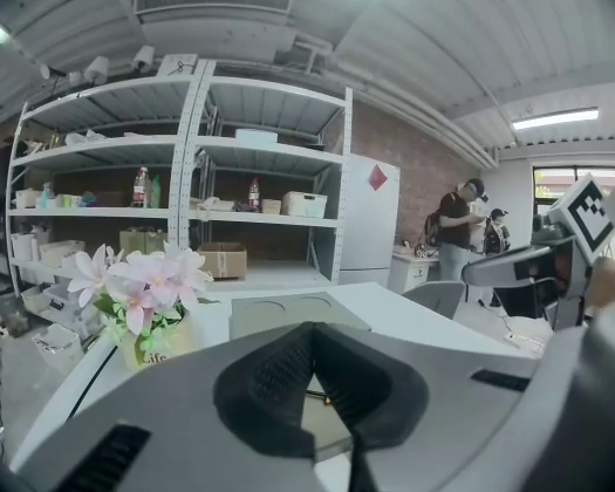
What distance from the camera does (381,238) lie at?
1.339m

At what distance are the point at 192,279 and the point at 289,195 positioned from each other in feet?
2.988

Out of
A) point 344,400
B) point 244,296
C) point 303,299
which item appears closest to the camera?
point 344,400

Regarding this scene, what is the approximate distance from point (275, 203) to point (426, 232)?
1.717m

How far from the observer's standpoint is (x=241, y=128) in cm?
137.8

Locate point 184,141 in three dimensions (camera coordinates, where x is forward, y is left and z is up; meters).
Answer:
(0.771, 0.683, 0.576)

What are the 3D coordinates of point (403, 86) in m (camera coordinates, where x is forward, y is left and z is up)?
(1.618, -1.245, 2.050)

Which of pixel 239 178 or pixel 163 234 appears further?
pixel 239 178

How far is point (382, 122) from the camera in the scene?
183.2 cm

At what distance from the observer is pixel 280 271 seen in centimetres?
131.7

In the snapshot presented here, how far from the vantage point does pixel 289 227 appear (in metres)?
1.675

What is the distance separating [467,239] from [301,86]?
2.364 metres

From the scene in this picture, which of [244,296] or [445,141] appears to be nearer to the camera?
[244,296]

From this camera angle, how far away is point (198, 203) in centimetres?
99.5

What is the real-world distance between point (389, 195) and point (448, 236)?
86.5 centimetres

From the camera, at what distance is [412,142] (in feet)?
6.634

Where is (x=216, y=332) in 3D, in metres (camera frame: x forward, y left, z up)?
(0.318, 0.184, -0.176)

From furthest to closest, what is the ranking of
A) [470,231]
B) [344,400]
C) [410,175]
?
[410,175], [470,231], [344,400]

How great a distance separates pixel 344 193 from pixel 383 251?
0.598 metres

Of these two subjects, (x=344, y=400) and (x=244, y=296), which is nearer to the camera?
(x=344, y=400)

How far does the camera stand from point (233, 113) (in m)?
1.168

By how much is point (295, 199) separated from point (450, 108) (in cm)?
291.3

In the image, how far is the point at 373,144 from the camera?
183.5 centimetres
